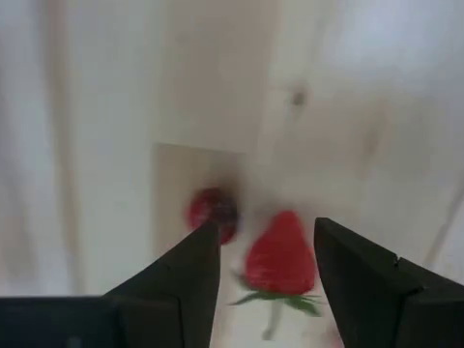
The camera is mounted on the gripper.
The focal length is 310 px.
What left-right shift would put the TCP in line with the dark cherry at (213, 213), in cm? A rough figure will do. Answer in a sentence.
Centering the tool tip on the dark cherry at (213, 213) calls for a sideways translation of 2 cm left.
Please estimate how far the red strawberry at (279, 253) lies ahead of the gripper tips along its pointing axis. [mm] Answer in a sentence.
Measured along the approach axis, the fingertips are short of the red strawberry at (279, 253) by 20 mm.
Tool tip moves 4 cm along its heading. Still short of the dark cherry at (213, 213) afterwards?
No.
